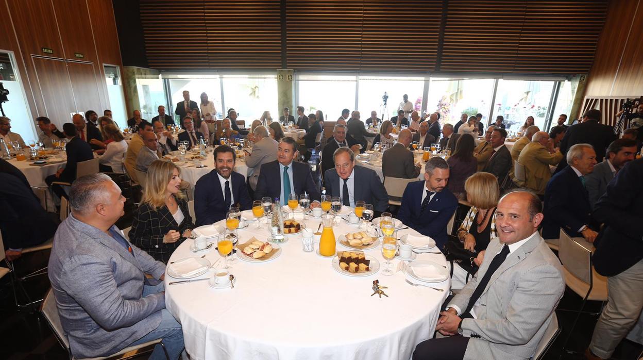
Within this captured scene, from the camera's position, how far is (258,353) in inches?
56.1

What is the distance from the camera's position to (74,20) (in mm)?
8367

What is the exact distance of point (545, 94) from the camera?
35.6ft

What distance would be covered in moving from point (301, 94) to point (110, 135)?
7.37 metres

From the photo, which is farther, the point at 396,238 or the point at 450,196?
the point at 450,196

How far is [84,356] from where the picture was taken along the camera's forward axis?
1.75 m

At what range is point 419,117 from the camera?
9.70 meters

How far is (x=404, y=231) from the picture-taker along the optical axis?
2.57 meters

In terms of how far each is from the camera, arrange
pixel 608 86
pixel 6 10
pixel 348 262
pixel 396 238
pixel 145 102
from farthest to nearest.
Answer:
1. pixel 145 102
2. pixel 608 86
3. pixel 6 10
4. pixel 396 238
5. pixel 348 262

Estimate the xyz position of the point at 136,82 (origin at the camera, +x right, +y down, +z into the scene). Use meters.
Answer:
(-6.84, -3.62, 10.87)

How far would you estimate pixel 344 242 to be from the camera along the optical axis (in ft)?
7.54

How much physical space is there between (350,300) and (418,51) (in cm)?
1088

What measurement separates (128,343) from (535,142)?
19.9 ft

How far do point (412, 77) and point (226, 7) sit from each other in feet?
23.7

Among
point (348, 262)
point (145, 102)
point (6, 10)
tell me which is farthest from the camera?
point (145, 102)

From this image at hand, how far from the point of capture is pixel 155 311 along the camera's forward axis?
1929 mm

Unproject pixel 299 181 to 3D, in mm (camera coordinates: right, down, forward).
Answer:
(-285, 23, 3730)

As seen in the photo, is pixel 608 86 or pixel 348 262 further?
pixel 608 86

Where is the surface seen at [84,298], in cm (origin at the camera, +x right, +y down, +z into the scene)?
(-129, 65, 159)

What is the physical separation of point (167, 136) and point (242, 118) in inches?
227

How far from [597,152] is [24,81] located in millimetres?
12666

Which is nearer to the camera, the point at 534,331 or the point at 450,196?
the point at 534,331

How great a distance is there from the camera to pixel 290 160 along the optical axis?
3662 millimetres
